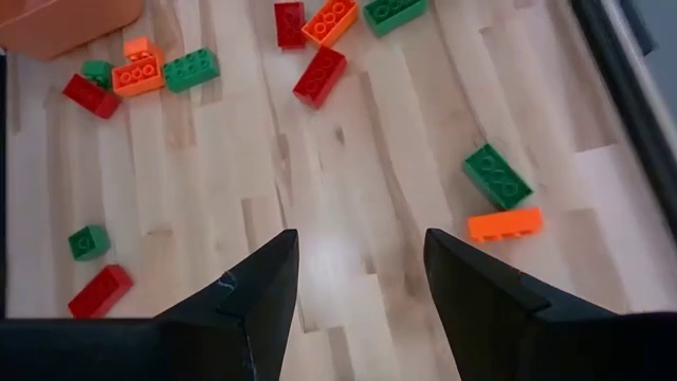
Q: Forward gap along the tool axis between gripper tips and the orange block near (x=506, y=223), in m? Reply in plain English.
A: To be level with the orange block near (x=506, y=223), the gripper must still advance 0.185m.
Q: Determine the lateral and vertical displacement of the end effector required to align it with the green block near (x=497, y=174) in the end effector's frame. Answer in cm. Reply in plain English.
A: In the gripper's frame, pointing the fingers straight at the green block near (x=497, y=174) calls for a shift of 14.4cm to the right and 4.9cm down.
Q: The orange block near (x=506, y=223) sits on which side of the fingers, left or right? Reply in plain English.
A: The orange block near (x=506, y=223) is positioned to the gripper's right.
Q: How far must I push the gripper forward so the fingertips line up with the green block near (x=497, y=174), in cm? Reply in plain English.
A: In the pointing direction, the distance still to close between the jaws and the green block near (x=497, y=174) is 22.0cm.
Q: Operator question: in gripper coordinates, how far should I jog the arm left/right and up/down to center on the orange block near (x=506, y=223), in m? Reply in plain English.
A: In the gripper's frame, pointing the fingers straight at the orange block near (x=506, y=223) calls for a shift of 0.142m to the right and 0.085m down.
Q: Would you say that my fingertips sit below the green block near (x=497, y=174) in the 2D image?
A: Yes.
